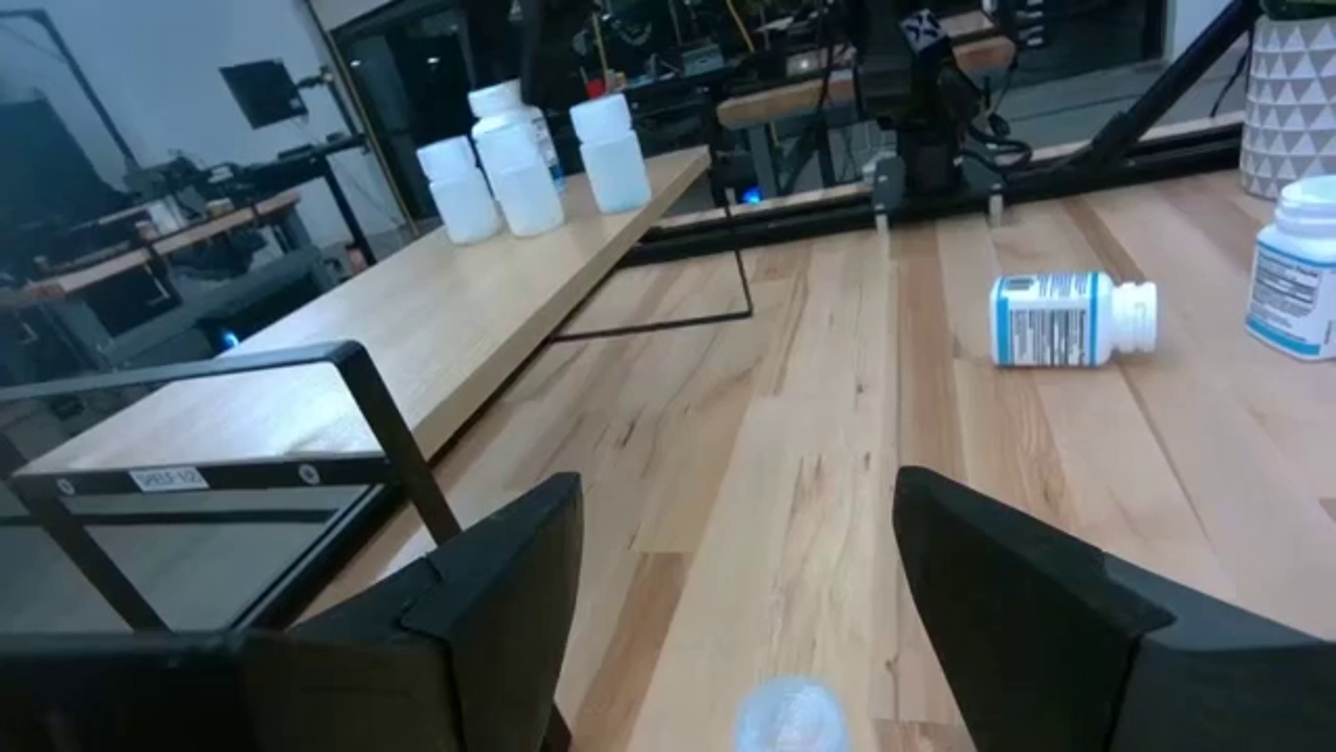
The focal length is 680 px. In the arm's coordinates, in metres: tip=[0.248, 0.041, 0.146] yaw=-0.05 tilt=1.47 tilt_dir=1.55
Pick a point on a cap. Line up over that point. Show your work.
Cap: at (600, 115)
Where the gripper would land: below the picture
Gap right in the picture ≈ -0.043 m
Gap up in the picture ≈ 0.308 m
Picture right, in the arm's axes = (cos(yaw), sin(yaw)) = (cos(-0.05), sin(-0.05)) = (0.999, -0.050)
Picture up, in the arm's axes = (-sin(yaw), cos(yaw)) = (0.050, 0.999)
Move = gap right * picture right + gap up * picture up = -0.043 * (0.999, -0.050) + 0.308 * (0.050, 0.999) = (-0.028, 0.310) m
Target = tip + move = (0.248, 0.041) + (-0.028, 0.310) = (0.220, 0.351) m
Distance to move = sqrt((-0.028)^2 + 0.310^2) = 0.311 m
Lined up already (within 0.02 m)? 0.311 >= 0.02, so no
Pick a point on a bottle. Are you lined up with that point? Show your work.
Bottle: at (1065, 316)
Where the gripper would land: below the picture
Gap right in the picture ≈ 0.187 m
Gap up in the picture ≈ 0.270 m
Picture right, in the arm's axes = (cos(yaw), sin(yaw)) = (cos(-0.05), sin(-0.05)) = (0.999, -0.050)
Picture up, in the arm's axes = (-sin(yaw), cos(yaw)) = (0.050, 0.999)
Move = gap right * picture right + gap up * picture up = 0.187 * (0.999, -0.050) + 0.270 * (0.050, 0.999) = (0.200, 0.260) m
Target = tip + move = (0.248, 0.041) + (0.200, 0.260) = (0.448, 0.301) m
Distance to move = sqrt(0.200^2 + 0.260^2) = 0.328 m
Lined up (within 0.02 m)? 0.328 >= 0.02, so no
